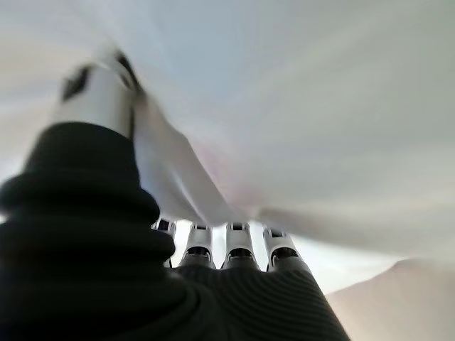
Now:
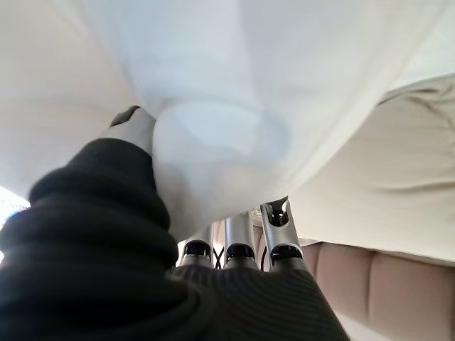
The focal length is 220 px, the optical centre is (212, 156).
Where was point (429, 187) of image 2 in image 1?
out of view
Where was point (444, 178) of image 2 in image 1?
out of view
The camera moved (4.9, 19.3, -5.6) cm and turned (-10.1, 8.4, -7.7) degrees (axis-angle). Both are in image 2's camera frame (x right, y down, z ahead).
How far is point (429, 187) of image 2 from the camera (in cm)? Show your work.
Same point in image 1: out of view, so can't triangulate
Estimated depth ≈ 38.5 cm
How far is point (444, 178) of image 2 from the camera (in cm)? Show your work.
Same point in image 1: out of view, so can't triangulate
Estimated depth ≈ 38.3 cm
